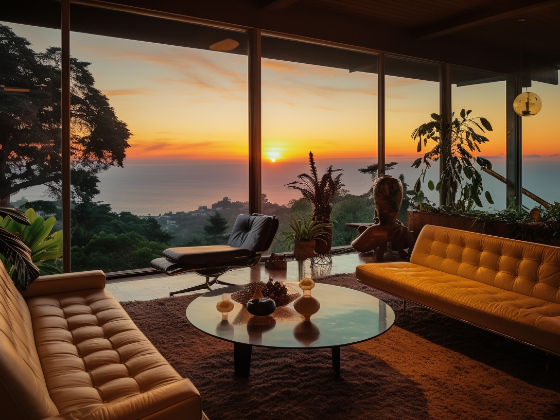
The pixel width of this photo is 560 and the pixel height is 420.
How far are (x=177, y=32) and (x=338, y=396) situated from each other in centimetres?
476

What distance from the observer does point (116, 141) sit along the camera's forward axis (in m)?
5.56

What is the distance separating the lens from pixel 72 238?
207 inches

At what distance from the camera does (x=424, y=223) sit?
21.2 ft

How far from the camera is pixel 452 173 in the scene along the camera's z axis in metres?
7.15

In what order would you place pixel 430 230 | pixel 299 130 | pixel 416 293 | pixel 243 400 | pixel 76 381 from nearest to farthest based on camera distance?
pixel 76 381
pixel 243 400
pixel 416 293
pixel 430 230
pixel 299 130

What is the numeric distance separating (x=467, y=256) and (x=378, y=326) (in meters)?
1.46

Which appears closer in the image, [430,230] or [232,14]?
[430,230]

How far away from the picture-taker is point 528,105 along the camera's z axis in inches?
222

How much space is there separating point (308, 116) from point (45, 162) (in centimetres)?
344

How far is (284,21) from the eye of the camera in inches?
249

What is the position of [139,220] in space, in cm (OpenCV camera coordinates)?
(-164, 12, 571)

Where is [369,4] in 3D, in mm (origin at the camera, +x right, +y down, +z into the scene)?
(1188, -2710, 6262)

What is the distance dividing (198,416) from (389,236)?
16.0ft

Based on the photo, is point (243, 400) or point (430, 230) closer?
point (243, 400)

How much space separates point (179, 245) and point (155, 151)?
1.17 metres

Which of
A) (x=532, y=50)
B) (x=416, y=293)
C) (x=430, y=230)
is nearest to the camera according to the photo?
(x=416, y=293)

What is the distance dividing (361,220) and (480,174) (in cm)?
188

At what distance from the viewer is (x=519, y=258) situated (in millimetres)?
3451

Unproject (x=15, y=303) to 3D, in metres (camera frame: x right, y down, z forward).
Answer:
(-1.29, 0.46, 2.42)

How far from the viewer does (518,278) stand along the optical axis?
336 cm

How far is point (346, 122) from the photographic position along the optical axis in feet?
23.5

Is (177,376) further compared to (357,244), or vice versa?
(357,244)
